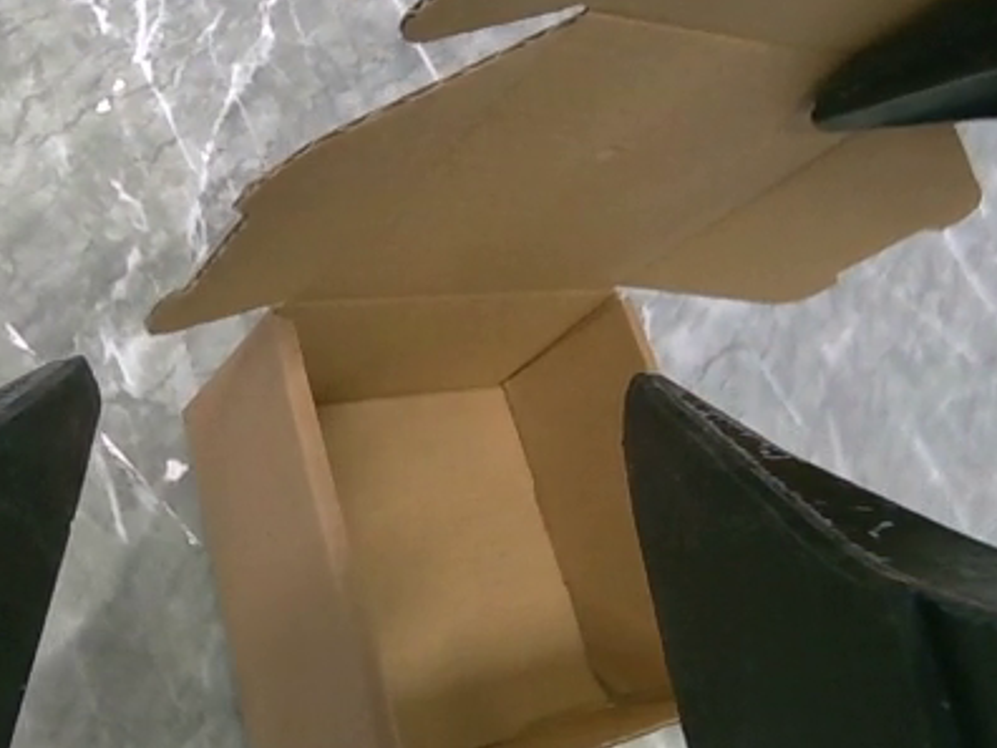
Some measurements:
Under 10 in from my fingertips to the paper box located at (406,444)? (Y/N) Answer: Y.
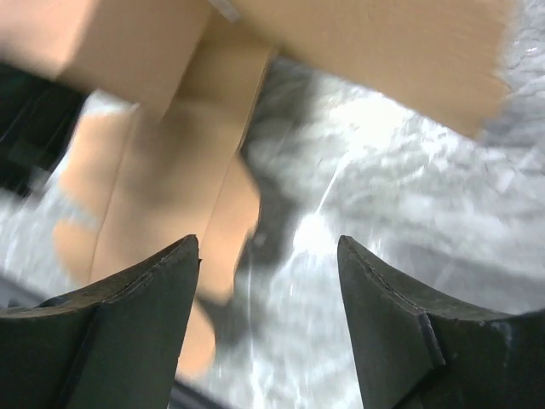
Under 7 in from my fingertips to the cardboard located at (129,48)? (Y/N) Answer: Y.
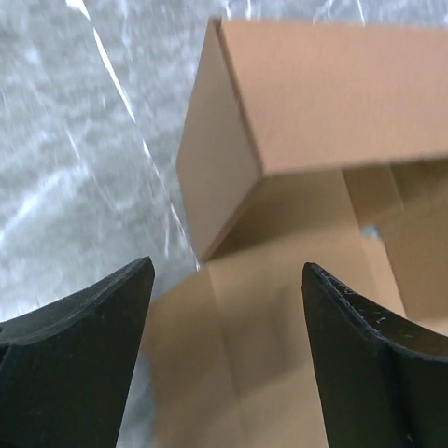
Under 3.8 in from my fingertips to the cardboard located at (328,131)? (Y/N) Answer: Y.
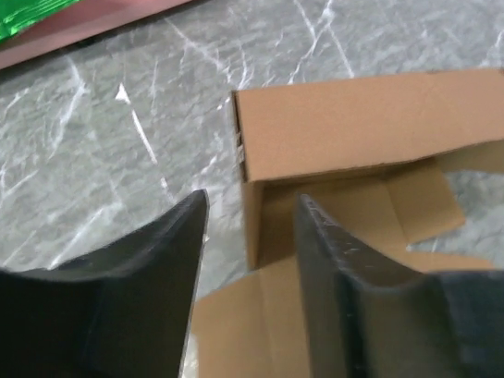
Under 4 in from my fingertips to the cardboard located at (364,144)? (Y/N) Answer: Y.
